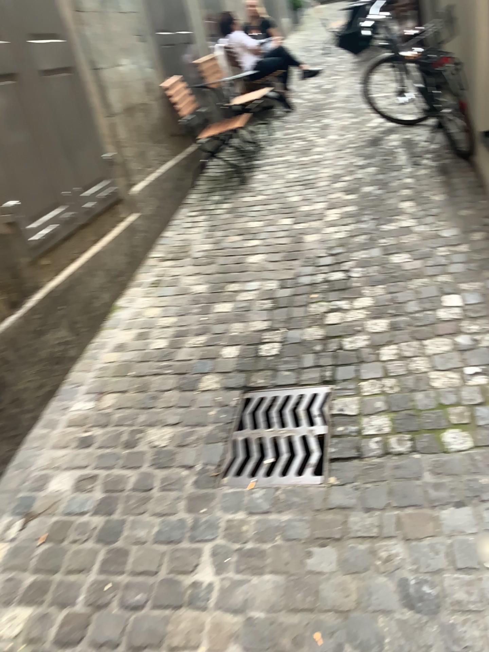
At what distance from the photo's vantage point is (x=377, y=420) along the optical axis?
1.97 metres

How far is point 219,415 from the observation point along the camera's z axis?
87.7 inches

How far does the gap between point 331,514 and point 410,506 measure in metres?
0.24

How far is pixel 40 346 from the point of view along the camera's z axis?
7.88ft

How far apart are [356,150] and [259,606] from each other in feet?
13.4

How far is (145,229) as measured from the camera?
11.9 ft

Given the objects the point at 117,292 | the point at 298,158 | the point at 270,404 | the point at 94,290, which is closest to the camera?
the point at 270,404

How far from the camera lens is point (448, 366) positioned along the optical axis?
6.84ft

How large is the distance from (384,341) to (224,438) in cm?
82

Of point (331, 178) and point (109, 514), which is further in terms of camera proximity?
point (331, 178)

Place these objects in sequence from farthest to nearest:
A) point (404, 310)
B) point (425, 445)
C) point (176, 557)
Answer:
point (404, 310) → point (425, 445) → point (176, 557)

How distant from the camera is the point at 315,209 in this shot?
385cm

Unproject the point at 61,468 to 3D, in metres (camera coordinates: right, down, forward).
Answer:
(-0.71, 0.58, 2.11)

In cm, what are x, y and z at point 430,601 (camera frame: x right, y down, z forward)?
(47, 71, 137)

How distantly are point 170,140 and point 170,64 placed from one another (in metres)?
0.77

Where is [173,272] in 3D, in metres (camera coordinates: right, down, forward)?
(-0.44, -0.29, 3.43)

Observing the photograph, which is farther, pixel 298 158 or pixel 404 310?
pixel 298 158

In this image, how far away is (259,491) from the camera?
1833 millimetres

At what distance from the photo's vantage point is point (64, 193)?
8.98ft

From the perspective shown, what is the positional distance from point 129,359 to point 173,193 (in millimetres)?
2027

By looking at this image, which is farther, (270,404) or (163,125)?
(163,125)

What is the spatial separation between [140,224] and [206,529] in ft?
7.57

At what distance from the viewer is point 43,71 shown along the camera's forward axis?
2697 mm
